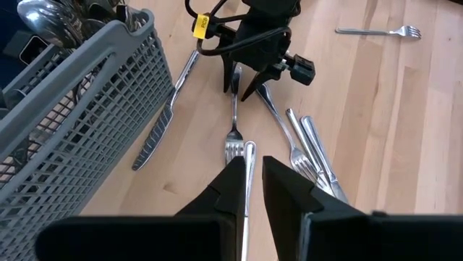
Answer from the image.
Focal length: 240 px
**Question:** How far do the fingertips need to slide left or right to match up with the knife located at (x=161, y=124)?
**Answer:** left: 119 mm

**Question:** What's the approach-axis offset to the knife located at (x=161, y=124) from the fingertips?
**Answer:** about 250 mm

